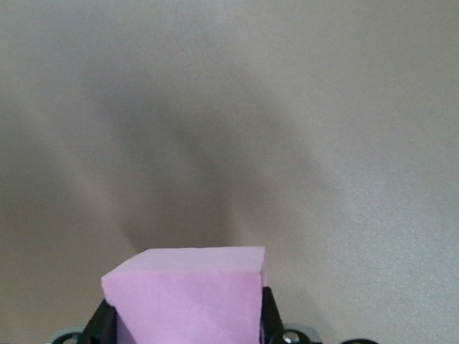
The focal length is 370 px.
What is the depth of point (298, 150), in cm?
25.4
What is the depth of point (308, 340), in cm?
11.2
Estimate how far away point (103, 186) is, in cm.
28.3
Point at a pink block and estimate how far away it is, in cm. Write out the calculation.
Position in the image: (186, 304)
Edges: (120, 320), (259, 320)
Size in pixels = 259 - 120 = 139 px
Real size ≈ 5.1 cm
Depth = focal length * real size / size in pixels = 370 * 5.1 / 139 = 13.6 cm
